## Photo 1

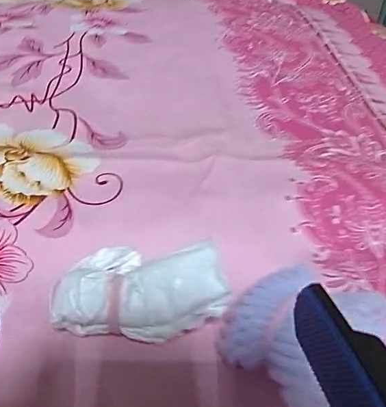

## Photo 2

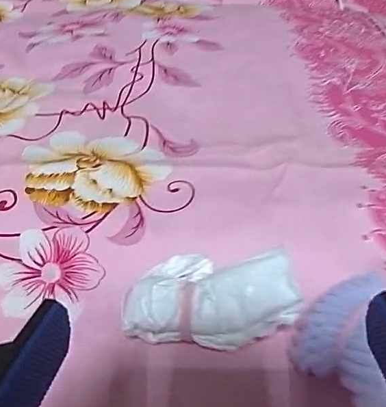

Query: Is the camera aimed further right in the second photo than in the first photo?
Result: no
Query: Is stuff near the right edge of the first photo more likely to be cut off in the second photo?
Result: yes
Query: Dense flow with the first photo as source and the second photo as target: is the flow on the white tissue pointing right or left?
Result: right
